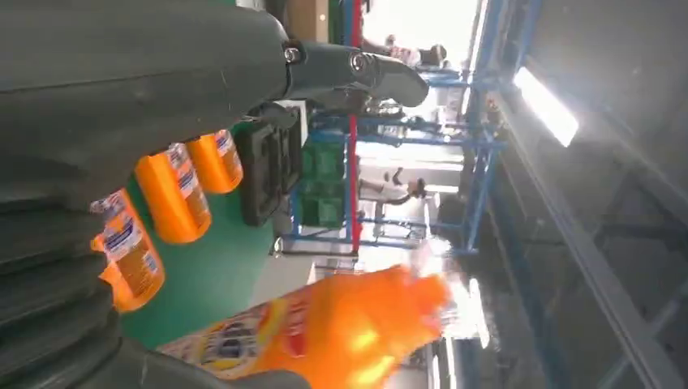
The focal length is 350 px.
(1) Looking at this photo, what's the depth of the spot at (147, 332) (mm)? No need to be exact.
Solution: 491
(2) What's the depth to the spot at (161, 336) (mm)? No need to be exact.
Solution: 525
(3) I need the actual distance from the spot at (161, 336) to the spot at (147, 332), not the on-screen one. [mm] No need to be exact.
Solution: 40
